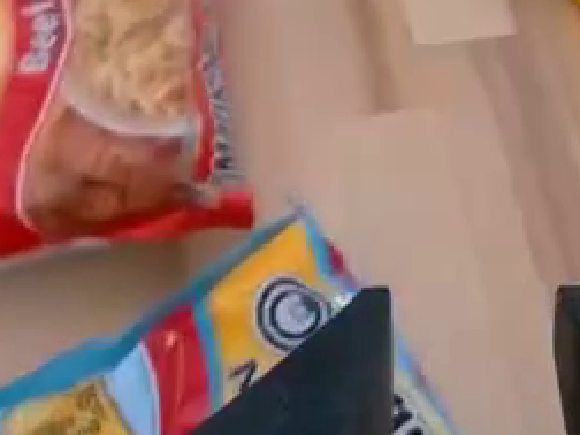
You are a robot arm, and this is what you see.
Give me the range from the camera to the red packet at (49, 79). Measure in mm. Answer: It's about 225 mm away.
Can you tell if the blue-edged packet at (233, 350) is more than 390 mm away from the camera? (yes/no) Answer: No.
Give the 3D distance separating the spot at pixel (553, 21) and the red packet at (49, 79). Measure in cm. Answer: I get 18 cm.
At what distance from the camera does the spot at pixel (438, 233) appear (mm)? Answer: That's 249 mm.
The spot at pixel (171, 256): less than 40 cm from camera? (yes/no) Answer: Yes.
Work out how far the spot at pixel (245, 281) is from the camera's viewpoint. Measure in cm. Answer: Somewhere near 21 cm.
